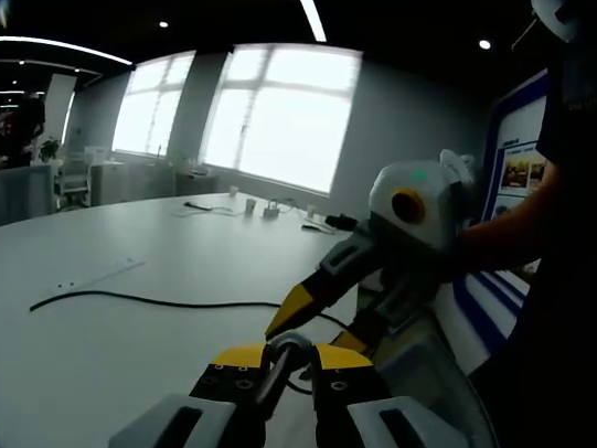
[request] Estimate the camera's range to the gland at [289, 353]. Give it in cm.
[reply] 11 cm
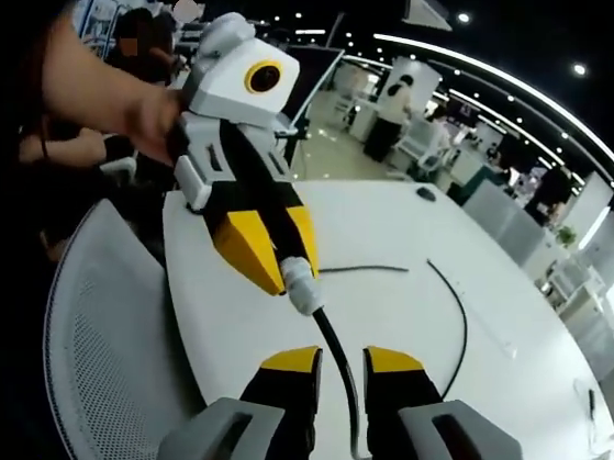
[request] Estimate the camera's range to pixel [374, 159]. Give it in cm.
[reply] 353 cm
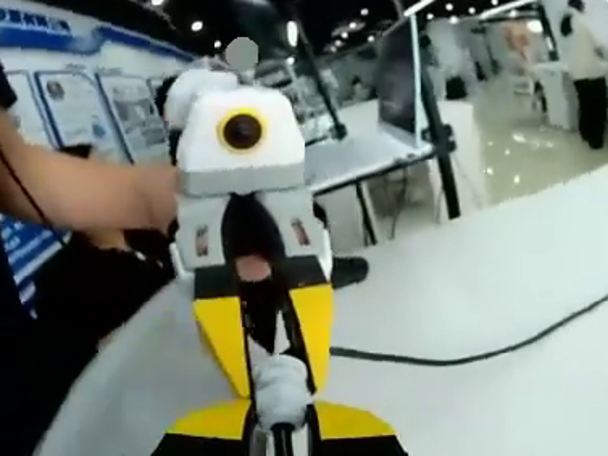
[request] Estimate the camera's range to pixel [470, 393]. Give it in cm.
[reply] 29 cm
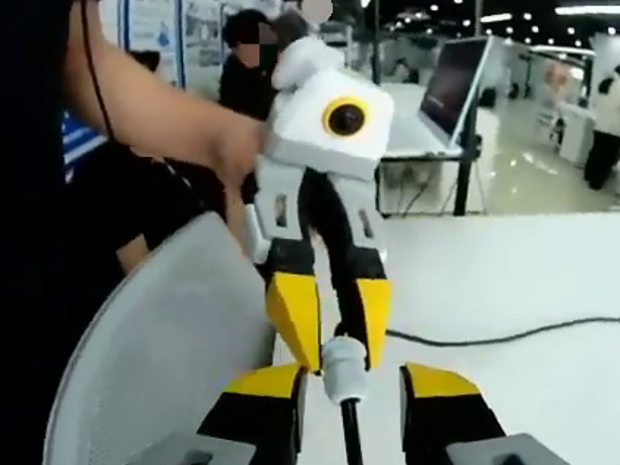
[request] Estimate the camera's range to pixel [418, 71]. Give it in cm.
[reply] 433 cm
